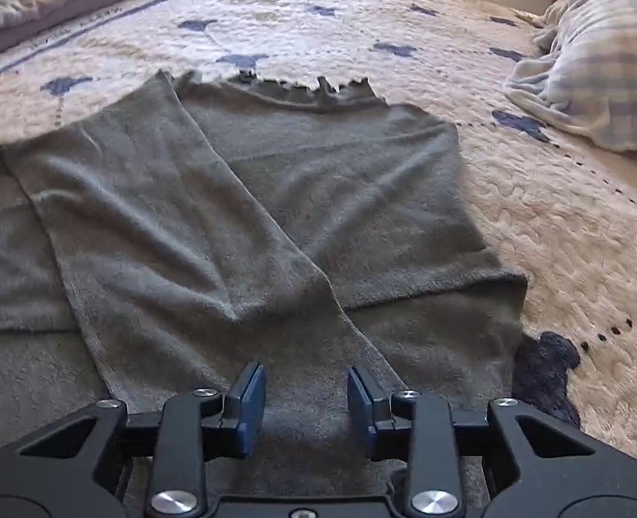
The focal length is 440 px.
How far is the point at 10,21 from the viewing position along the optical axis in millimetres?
540

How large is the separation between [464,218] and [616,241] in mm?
128

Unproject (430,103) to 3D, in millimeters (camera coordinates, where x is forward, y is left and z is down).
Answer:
(398, -107, -149)

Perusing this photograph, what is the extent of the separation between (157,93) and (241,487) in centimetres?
33.4

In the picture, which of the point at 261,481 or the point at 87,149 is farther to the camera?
the point at 87,149

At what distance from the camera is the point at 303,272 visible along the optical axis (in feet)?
0.72

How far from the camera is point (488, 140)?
0.35 meters

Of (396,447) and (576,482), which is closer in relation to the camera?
(576,482)

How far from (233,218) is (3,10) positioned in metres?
0.68

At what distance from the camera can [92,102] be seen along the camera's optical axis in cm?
37.3

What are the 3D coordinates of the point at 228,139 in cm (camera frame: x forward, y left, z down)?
(30.9, 6.5, -8.7)

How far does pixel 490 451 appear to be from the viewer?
0.262 feet

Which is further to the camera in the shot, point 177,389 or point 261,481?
point 177,389

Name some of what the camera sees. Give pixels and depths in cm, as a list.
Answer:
- folded sleeve [198,232]: 23.7 cm

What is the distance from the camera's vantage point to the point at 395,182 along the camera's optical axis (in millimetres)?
270

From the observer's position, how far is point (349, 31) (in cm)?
60.6

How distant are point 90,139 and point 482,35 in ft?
2.18

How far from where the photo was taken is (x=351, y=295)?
8.29 inches
